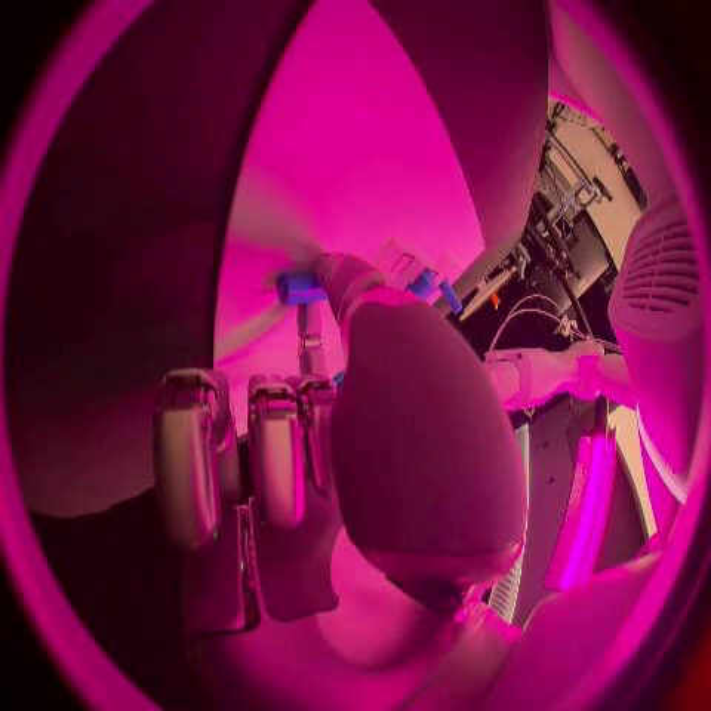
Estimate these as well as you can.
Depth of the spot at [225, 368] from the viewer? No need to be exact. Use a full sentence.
The estimated depth of the spot at [225, 368] from the camera is 13cm.
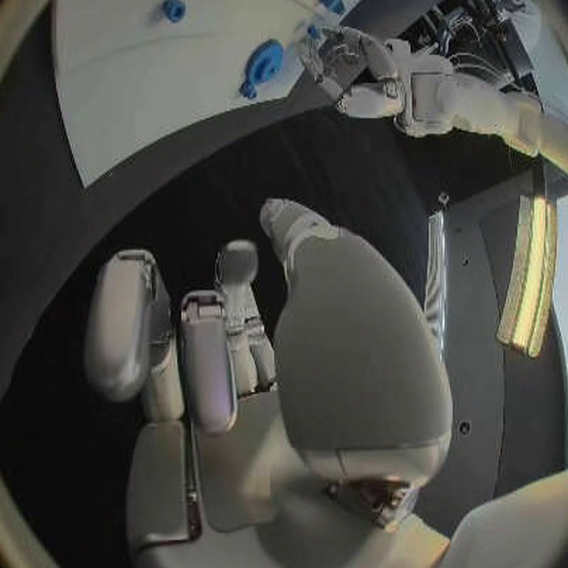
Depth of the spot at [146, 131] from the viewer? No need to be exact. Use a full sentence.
The estimated depth of the spot at [146, 131] from the camera is 15cm.
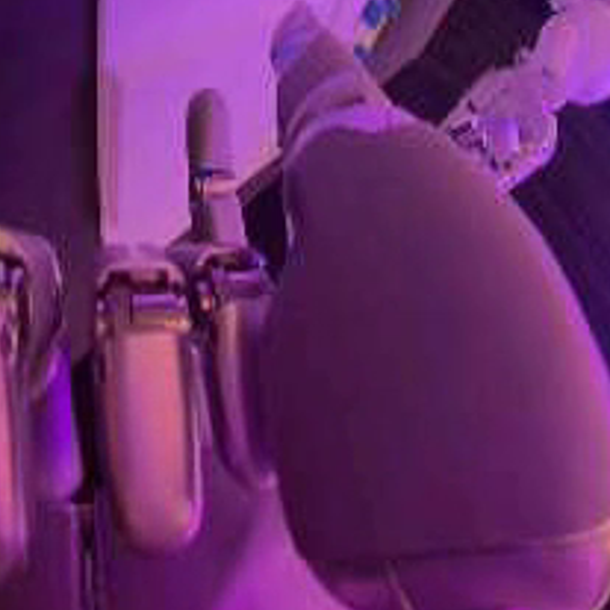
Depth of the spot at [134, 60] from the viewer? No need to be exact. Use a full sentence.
The estimated depth of the spot at [134, 60] from the camera is 16cm.
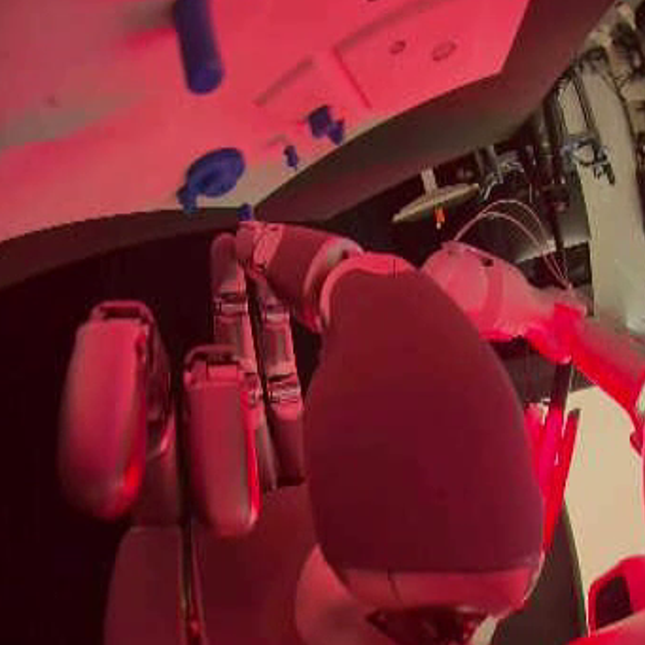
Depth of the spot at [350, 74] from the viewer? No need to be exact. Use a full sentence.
The estimated depth of the spot at [350, 74] from the camera is 17cm.
